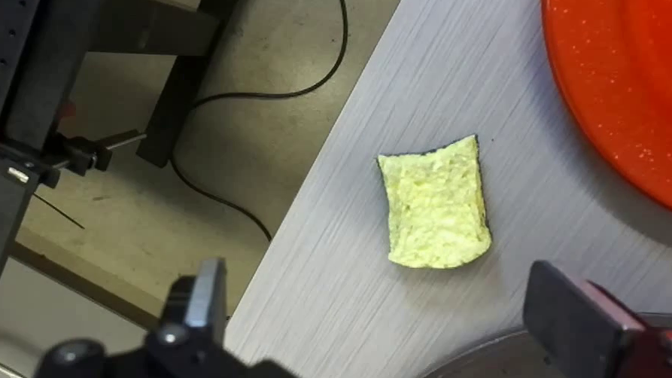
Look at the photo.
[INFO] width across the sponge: 50mm
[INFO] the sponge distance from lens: 297mm
